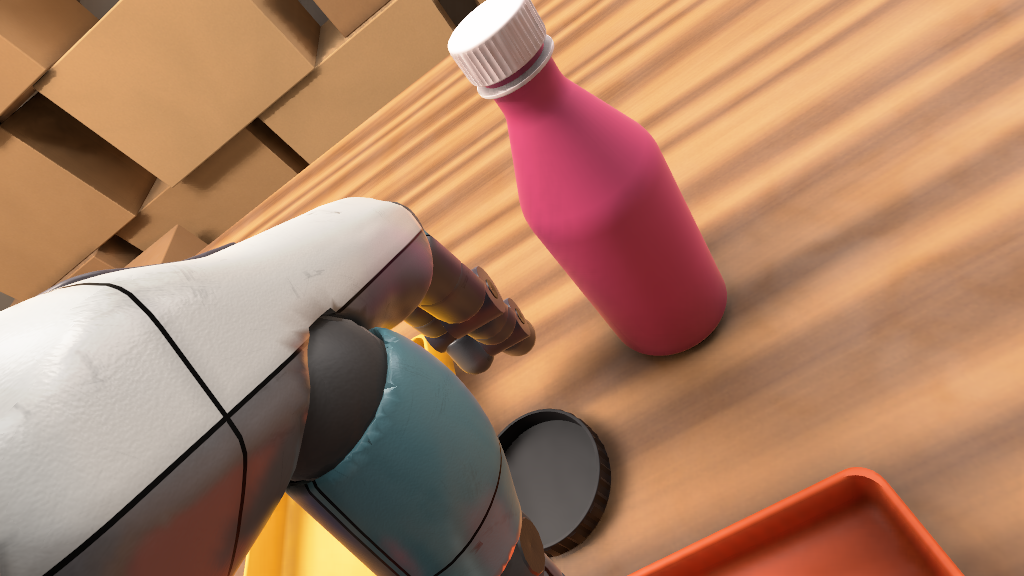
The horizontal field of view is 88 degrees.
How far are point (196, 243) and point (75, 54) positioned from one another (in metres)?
0.682

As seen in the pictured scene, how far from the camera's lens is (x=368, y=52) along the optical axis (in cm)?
176.2

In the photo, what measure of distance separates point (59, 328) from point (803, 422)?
9.11 inches

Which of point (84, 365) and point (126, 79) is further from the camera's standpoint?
point (126, 79)

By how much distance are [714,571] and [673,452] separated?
0.050m

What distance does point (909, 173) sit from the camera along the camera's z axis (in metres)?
0.249

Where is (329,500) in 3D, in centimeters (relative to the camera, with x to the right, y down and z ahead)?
(-3.2, 3.7, 9.3)

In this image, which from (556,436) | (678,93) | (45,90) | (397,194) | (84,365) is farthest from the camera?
(45,90)

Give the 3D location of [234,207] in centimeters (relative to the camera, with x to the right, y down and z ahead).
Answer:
(-106.3, -30.8, 205.0)

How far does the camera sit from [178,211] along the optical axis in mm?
2011

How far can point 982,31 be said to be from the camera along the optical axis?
0.272 m

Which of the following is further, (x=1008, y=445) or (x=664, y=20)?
(x=664, y=20)

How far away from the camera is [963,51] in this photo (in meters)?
0.271

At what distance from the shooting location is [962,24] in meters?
0.281

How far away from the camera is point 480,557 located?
106 mm

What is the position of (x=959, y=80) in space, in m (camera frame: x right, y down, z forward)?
(0.220, -0.102, 0.263)

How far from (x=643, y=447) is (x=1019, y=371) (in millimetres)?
137

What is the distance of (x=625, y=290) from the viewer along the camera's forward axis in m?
0.222

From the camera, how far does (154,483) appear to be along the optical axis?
0.205 ft

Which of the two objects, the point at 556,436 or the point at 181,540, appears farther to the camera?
the point at 556,436

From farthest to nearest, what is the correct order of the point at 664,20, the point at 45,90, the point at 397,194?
1. the point at 45,90
2. the point at 397,194
3. the point at 664,20

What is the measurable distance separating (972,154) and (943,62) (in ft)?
0.224

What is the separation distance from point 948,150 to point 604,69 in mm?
269
